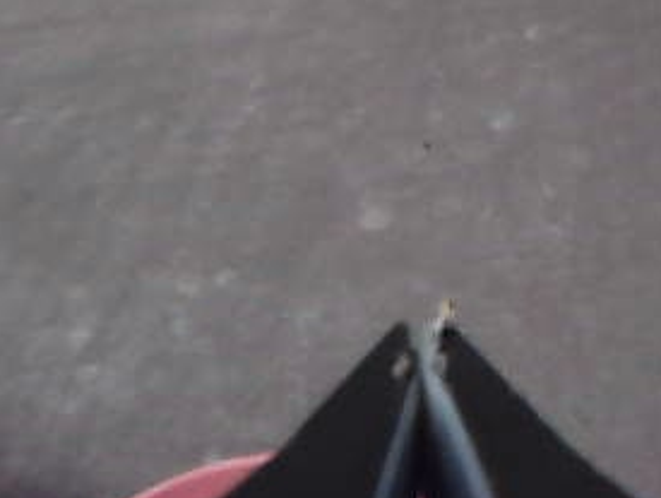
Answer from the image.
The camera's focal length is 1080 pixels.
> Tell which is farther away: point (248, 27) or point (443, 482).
Point (248, 27) is the farther one.
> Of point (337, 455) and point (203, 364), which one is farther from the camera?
It would be point (203, 364).
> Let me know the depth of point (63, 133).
It's about 65.2 cm away.
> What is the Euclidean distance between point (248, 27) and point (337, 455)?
Estimated: 62.1 cm.
